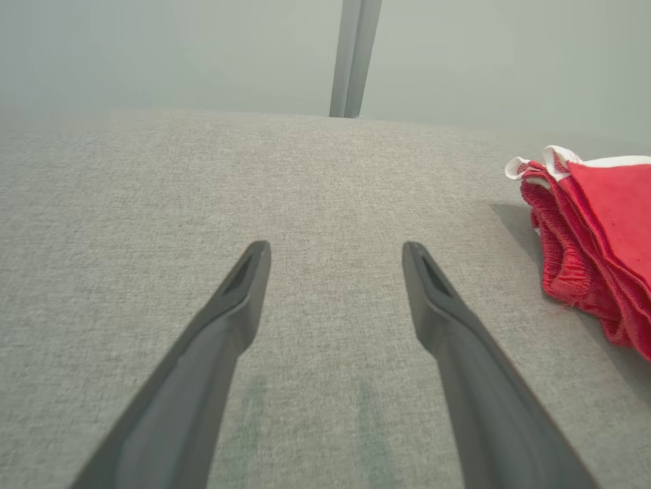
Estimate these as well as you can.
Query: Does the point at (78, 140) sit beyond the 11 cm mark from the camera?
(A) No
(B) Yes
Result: B
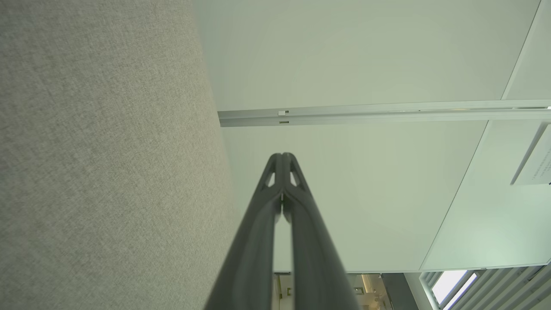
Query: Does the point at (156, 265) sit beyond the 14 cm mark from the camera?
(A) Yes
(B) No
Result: A
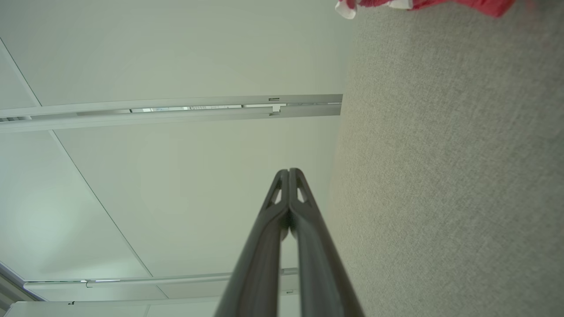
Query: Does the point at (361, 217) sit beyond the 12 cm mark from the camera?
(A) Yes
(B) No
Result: A
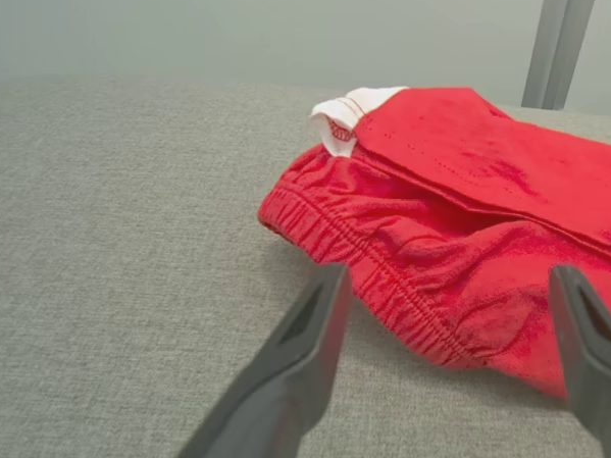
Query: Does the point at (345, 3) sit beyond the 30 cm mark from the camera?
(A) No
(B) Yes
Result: B
